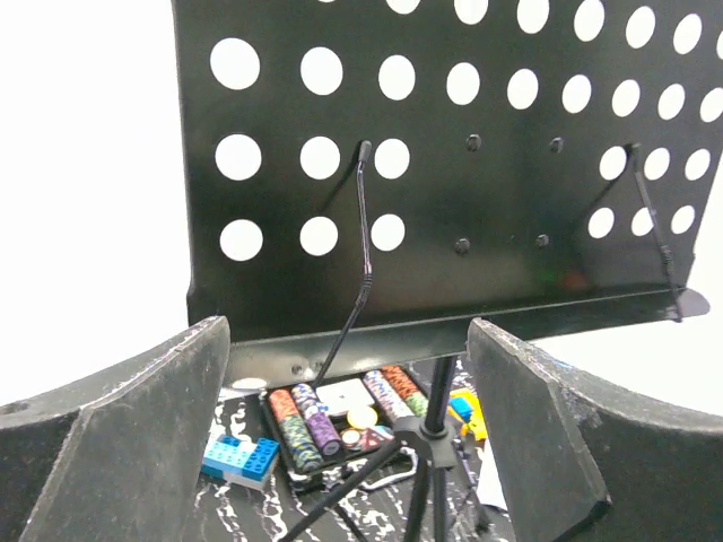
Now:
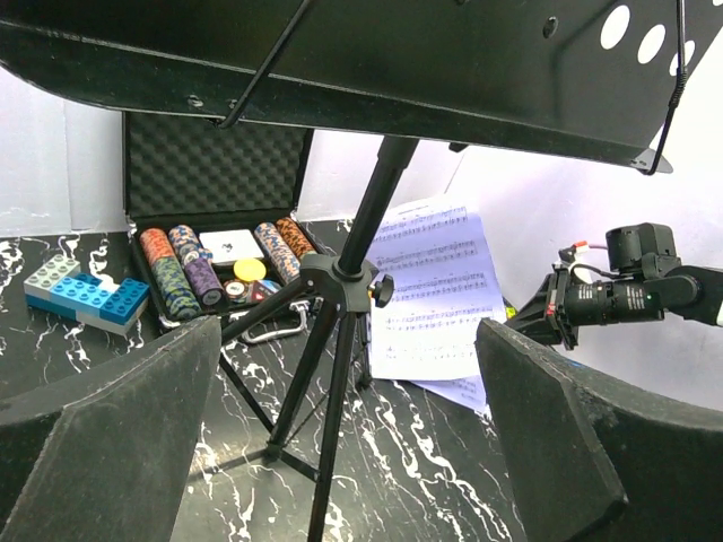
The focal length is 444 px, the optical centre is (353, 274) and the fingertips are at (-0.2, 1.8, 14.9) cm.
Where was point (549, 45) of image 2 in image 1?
[549, 250]
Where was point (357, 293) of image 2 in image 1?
[443, 449]
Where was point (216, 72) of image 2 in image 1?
[314, 341]
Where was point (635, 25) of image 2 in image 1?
[621, 215]
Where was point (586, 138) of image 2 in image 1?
[612, 299]
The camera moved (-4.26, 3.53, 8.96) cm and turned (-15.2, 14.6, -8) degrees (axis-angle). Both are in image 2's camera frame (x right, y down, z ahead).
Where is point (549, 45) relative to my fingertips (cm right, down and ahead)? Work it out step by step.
Same point in image 1: (549, 250)
Lens distortion: small
Without the rotation = (549, 250) rotated by (15.2, -14.6, 8) degrees = (439, 153)
Shift in x = 439 - 549 = -110 px
Pixels from centre = 439 - 353 = 86 px
Depth = (focal length * move right - pixels from centre * move ahead) / shift = (444 * (-4.26) - 86 * 8.96) / (-110) = (-1891.44 - 770.56) / (-110) = -2662 / (-110) = 24.2 cm
Right of the camera: about 10.9 cm
Down from the camera: about -12.7 cm
Offset = (right, down, depth) - fingertips = (10.9, -12.7, 24.2) - (-0.2, 1.8, 14.9) = (11.1, -14.5, 9.3) cm
Between the fingers? no
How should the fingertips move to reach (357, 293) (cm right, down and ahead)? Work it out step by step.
Same point in image 1: (443, 449)
Lens distortion: small
Without the rotation = (443, 449) rotated by (15.2, -14.6, 8) degrees = (311, 324)
Shift in x = 311 - 357 = -46 px
Pixels from centre = 311 - 353 = -42 px
Depth = (focal length * move right - pixels from centre * move ahead) / shift = (444 * (-4.26) - (-42) * 8.96) / (-46) = (-1891.44 - (-376.32)) / (-46) = -1515.12 / (-46) = 32.9 cm
Right of the camera = (x - centre x) * depth / focal length = (357 - 353) * 32.9 / 444 = 0.3 cm
Down from the camera = (y - centre y) * depth / focal length = (293 - 274) * 32.9 / 444 = 1.4 cm
Offset = (right, down, depth) - fingertips = (0.3, 1.4, 32.9) - (-0.2, 1.8, 14.9) = (0.5, -0.4, 18.0) cm
Between the fingers? no
